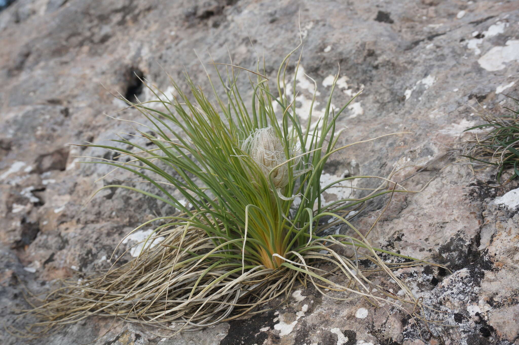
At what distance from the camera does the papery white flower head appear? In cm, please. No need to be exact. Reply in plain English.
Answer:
About 46 centimetres from the camera.
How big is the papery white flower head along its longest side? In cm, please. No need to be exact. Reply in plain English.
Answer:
It's 6 centimetres long.
